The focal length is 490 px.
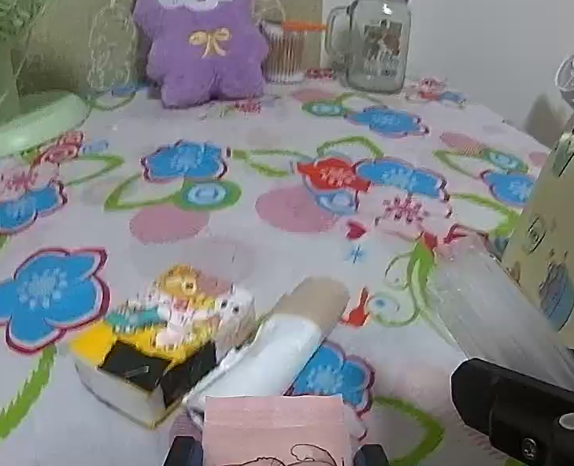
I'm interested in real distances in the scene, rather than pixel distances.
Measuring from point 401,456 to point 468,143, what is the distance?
0.368 metres

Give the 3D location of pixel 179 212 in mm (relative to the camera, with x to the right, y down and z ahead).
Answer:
(-73, -15, 326)

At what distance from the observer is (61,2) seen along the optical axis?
0.534 metres

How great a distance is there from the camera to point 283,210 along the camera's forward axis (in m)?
0.332

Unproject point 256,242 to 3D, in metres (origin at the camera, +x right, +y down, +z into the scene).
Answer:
(-0.019, 0.006, 0.299)

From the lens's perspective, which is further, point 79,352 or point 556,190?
point 556,190

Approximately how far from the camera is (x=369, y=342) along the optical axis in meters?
0.228

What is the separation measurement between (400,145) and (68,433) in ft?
1.212

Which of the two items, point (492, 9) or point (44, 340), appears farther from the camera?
point (492, 9)

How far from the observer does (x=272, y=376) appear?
0.192m

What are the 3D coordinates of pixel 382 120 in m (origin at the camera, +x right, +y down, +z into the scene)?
(0.100, -0.122, 0.500)

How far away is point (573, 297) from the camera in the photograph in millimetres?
206

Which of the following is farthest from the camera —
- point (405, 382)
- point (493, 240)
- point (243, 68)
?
point (243, 68)

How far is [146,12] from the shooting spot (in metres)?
0.512

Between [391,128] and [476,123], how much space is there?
0.125 metres

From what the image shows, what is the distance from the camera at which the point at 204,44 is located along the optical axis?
50.3cm

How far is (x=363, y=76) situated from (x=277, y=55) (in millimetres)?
109

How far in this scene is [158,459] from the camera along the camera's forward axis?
171mm

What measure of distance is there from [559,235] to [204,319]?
0.582 feet

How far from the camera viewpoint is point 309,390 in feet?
0.667

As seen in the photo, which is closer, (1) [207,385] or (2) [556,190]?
(1) [207,385]

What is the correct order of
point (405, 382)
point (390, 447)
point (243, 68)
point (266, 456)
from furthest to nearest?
point (243, 68)
point (405, 382)
point (390, 447)
point (266, 456)

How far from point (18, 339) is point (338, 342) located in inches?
6.57
